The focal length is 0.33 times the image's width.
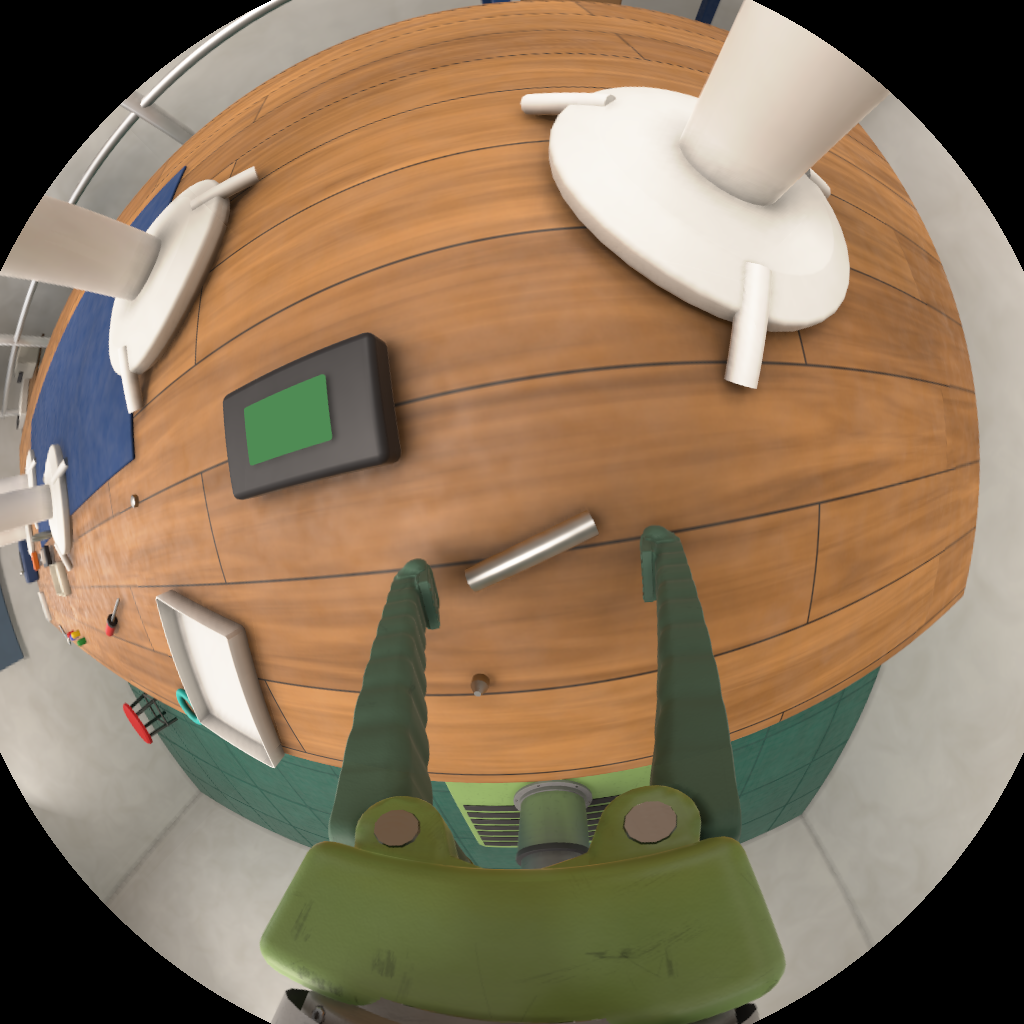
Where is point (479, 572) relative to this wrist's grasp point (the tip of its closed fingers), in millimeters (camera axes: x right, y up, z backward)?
(-41, -3, -14)

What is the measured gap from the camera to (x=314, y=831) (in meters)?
1.64

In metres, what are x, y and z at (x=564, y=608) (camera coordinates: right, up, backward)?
(0.042, -0.077, -0.263)

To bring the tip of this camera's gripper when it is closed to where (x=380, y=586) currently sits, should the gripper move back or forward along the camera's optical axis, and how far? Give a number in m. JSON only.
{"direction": "forward", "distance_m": 0.041}

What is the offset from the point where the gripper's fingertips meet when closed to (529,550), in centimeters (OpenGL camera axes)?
(-0.5, 1.4, -0.8)

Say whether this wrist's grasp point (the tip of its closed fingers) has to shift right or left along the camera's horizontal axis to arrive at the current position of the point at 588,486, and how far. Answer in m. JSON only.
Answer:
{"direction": "right", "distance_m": 0.039}

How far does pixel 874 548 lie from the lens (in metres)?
0.23

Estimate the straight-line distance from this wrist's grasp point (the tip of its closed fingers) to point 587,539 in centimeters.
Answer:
4.2

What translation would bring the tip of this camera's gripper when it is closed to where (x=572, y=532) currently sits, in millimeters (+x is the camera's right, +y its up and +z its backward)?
(24, 26, -2)

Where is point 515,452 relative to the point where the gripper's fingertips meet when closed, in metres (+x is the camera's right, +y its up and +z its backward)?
(-0.015, 0.084, -0.015)

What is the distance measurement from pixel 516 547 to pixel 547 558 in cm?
2.3

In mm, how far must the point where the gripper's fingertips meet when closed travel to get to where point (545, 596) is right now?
42

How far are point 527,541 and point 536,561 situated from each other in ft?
0.05

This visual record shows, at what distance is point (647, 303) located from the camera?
0.22 metres

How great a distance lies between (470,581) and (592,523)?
97mm

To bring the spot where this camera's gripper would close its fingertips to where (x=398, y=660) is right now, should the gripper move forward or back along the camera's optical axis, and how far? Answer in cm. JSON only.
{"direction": "back", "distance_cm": 11.7}

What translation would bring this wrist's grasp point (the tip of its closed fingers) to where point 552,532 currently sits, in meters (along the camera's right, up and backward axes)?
(0.011, 0.026, -0.007)

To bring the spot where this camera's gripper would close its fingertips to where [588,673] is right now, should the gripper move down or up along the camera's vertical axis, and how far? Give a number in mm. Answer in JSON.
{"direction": "down", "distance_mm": 102}

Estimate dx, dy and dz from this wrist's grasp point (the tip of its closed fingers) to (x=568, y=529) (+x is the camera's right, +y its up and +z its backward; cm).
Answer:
(2.2, 2.8, -0.4)

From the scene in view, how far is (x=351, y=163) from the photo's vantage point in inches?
7.82
